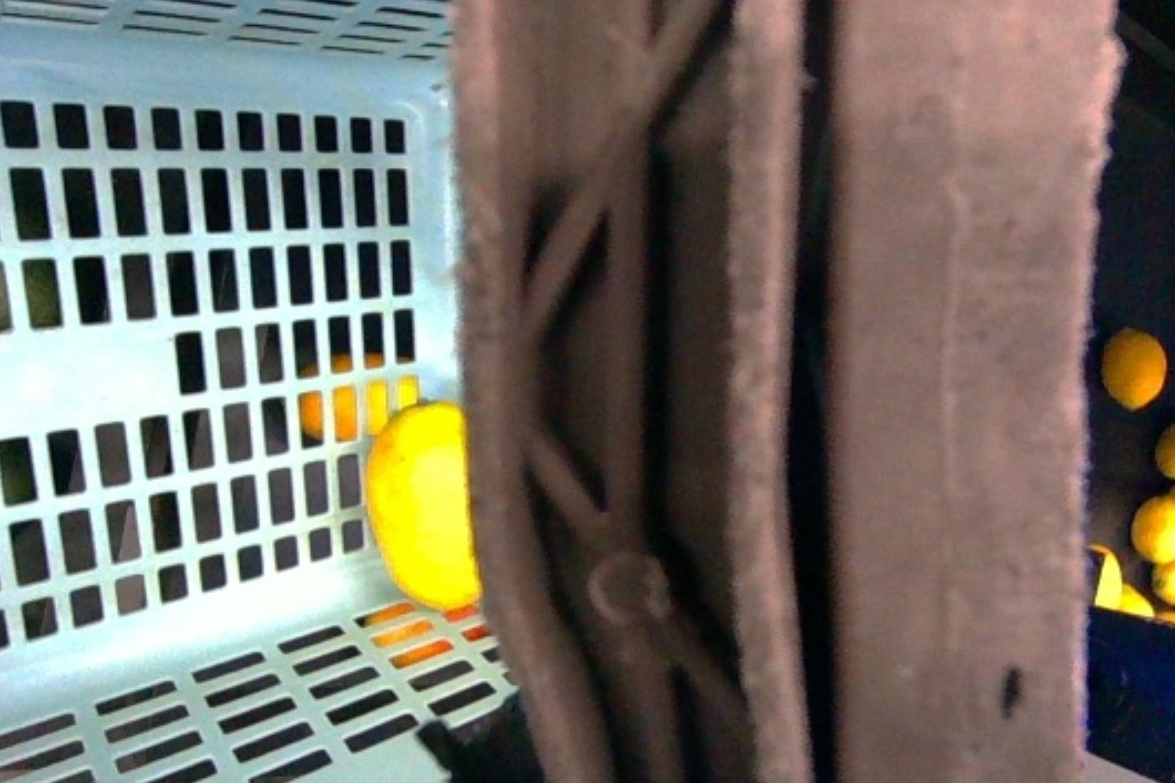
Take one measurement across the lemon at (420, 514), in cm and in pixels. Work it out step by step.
True size ≈ 7.7 cm
Edge pixels: (411, 405), (429, 606)
Size in the image = √((429 − 411)² + (606 − 405)²) = 202 px
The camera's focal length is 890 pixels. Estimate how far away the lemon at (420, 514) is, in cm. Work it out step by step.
Distance = focal length × true size ÷ size in the image = 890 × 7.7 ÷ 202 = 33.9 cm
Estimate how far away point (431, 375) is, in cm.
35.9
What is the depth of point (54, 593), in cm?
29.2
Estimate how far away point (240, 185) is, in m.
0.305
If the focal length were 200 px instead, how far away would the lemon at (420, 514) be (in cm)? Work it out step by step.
Distance = focal length × true size ÷ size in the image = 200 × 7.7 ÷ 202 = 7.6 cm
